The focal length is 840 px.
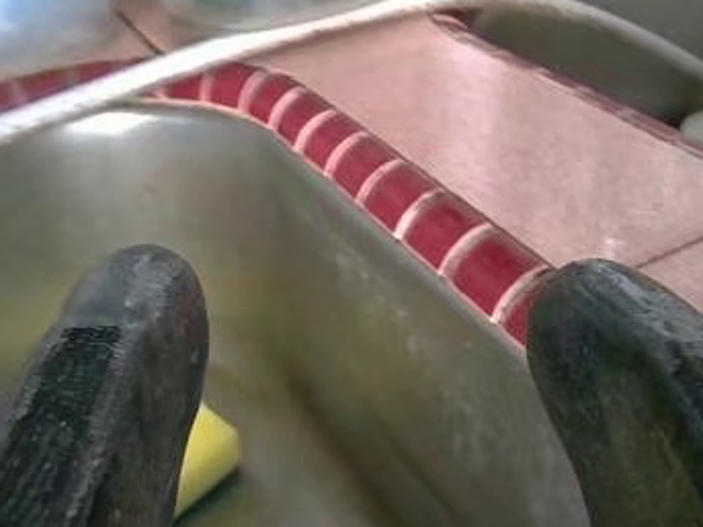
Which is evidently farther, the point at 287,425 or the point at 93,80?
the point at 287,425

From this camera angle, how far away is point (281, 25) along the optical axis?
28.8cm

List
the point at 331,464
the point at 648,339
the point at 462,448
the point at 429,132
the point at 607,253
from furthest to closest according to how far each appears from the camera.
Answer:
the point at 331,464
the point at 429,132
the point at 462,448
the point at 607,253
the point at 648,339

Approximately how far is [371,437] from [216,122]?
0.12 metres

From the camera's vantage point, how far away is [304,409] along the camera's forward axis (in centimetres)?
31.8

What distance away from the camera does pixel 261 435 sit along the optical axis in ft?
1.07

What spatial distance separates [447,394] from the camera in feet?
0.70

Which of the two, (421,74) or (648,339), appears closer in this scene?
(648,339)

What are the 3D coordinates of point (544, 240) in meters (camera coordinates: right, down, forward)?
(0.044, -0.005, 0.193)

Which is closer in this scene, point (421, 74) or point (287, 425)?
point (421, 74)

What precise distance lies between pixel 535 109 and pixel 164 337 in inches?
7.40

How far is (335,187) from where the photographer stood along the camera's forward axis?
0.24 metres

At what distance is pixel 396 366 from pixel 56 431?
0.18 m

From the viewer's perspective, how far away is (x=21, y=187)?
28.5 centimetres

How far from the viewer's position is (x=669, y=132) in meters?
0.23

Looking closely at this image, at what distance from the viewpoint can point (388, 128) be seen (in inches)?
9.64

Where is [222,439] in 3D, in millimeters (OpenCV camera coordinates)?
(-49, 66, 309)

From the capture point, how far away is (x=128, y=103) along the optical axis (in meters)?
0.29

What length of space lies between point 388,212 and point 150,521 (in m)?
0.15

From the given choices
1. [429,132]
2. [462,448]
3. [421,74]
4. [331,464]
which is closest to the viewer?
[462,448]

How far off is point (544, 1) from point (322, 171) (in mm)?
158

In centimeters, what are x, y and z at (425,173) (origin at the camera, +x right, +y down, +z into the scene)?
(1.9, -2.4, 22.2)

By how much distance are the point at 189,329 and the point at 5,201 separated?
0.22m
